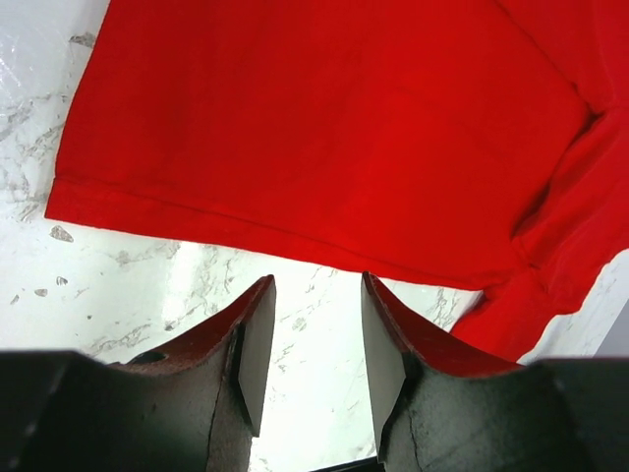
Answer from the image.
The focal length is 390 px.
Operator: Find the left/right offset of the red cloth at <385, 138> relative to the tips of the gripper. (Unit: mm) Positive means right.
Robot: +46
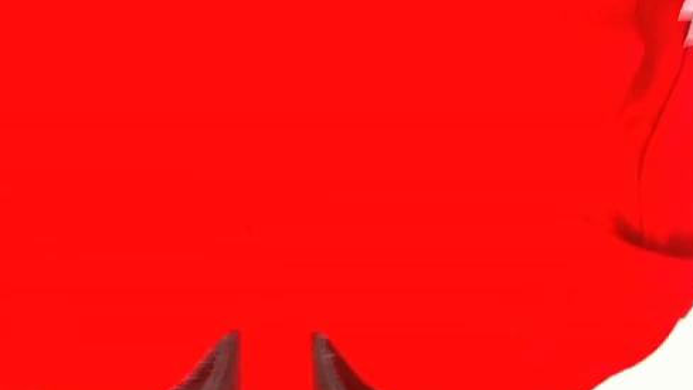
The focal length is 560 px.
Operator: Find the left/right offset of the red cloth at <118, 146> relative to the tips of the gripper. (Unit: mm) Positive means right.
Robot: -52
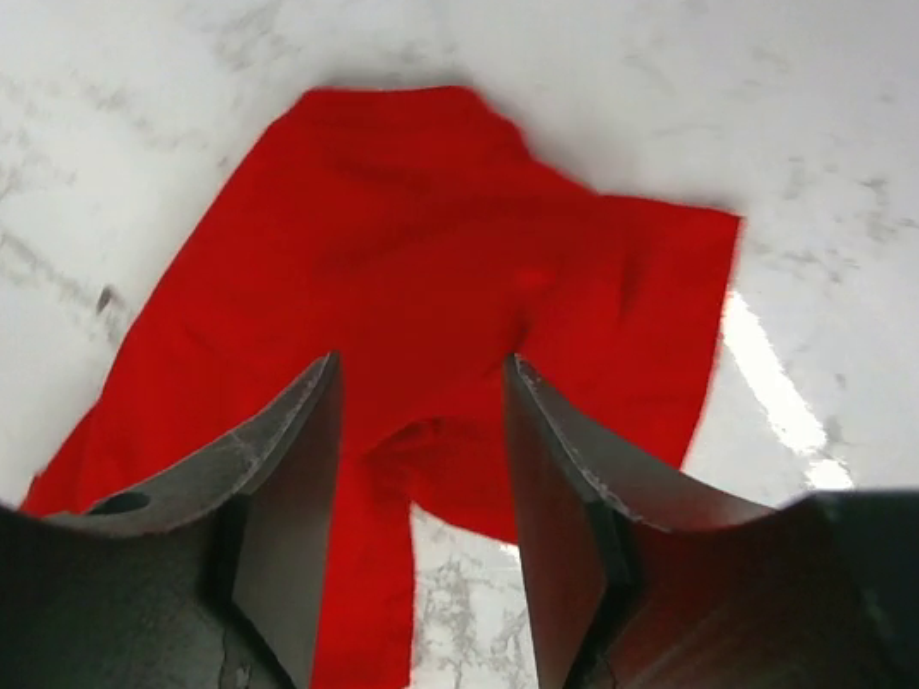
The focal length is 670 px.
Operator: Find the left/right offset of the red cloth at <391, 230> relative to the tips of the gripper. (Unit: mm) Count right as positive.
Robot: -13
